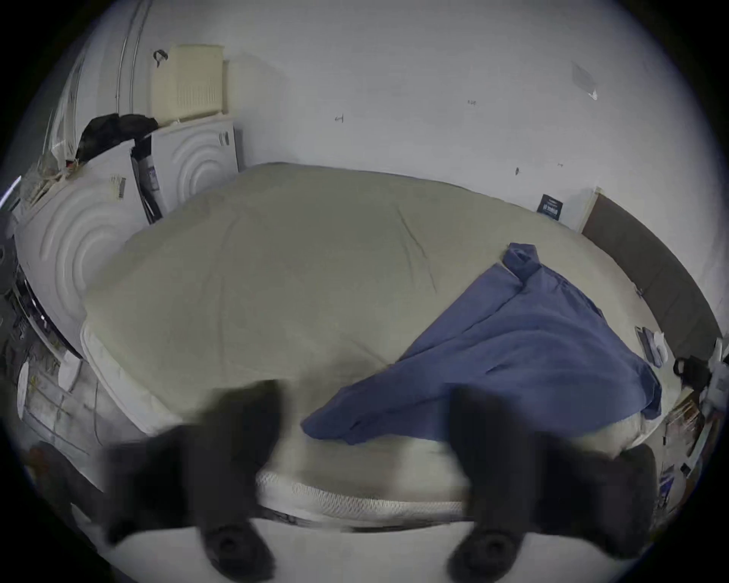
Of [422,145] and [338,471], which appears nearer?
[338,471]

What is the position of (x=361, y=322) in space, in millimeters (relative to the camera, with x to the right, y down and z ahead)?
(-5, 40, 290)

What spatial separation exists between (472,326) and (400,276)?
0.147 metres

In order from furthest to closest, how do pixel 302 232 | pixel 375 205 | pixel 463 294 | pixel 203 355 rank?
pixel 375 205 → pixel 302 232 → pixel 463 294 → pixel 203 355

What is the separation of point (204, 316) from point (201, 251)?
202 millimetres

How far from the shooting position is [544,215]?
0.924 meters

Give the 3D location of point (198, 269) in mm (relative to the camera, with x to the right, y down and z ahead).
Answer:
(-325, -45, 339)

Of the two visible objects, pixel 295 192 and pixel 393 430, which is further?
pixel 295 192

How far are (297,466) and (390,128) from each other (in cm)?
123.7

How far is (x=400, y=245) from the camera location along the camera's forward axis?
17.14 inches

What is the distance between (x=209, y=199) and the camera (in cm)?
60.4

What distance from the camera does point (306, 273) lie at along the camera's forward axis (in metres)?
0.350

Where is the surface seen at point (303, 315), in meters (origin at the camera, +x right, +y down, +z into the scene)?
(-0.085, 0.033, 0.291)

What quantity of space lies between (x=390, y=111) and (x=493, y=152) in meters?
0.561

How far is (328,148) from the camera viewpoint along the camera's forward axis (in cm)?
99.1

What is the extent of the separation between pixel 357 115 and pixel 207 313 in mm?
1111

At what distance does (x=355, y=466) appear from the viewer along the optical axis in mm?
166

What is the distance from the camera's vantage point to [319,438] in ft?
0.599

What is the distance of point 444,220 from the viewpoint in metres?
0.564

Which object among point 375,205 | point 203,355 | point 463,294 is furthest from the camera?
point 375,205

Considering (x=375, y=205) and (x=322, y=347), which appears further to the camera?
(x=375, y=205)

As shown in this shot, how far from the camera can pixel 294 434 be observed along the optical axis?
0.184 meters

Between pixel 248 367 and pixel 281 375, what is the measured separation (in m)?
0.045
